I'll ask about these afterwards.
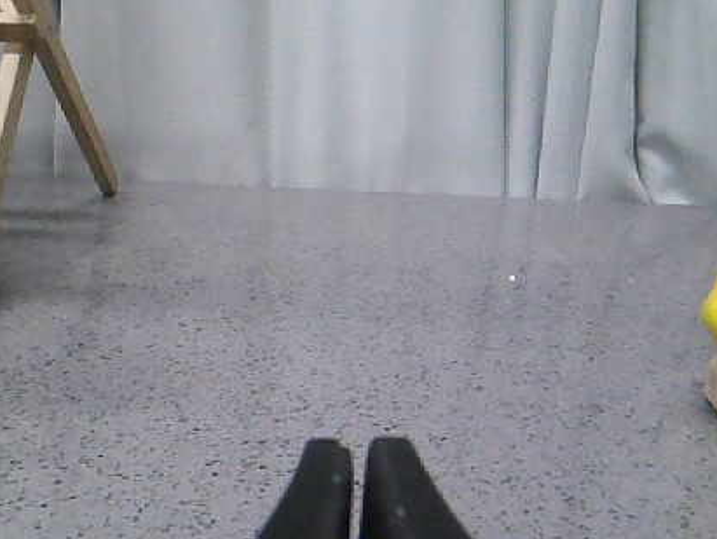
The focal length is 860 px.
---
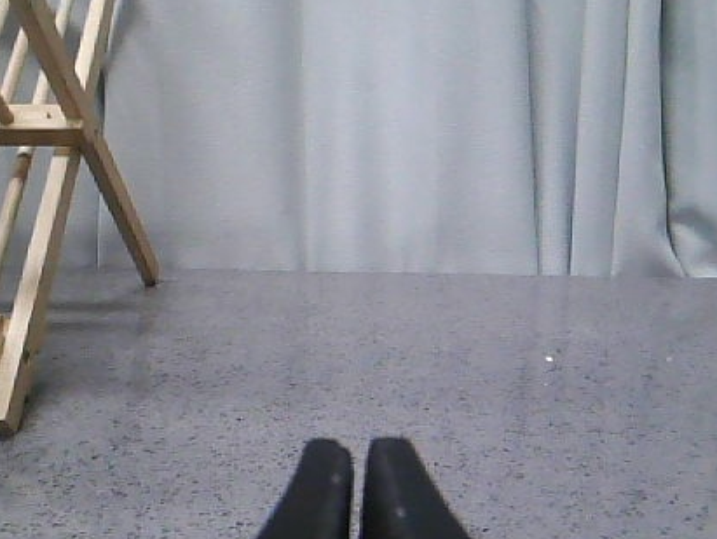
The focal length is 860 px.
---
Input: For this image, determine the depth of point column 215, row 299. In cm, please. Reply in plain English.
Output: That's 63.5 centimetres.
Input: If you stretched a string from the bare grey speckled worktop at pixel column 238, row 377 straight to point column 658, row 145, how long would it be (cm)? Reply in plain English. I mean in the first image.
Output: Estimated: 45.8 centimetres.
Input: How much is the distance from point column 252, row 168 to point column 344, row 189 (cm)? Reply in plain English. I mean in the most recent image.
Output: Close to 7.8 centimetres.
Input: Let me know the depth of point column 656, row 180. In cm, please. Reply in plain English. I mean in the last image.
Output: Looks like 67.9 centimetres.
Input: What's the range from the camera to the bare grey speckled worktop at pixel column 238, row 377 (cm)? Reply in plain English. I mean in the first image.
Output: Roughly 38.9 centimetres from the viewpoint.
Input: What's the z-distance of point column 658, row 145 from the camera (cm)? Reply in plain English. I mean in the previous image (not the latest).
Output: The camera is 70.2 centimetres from point column 658, row 145.
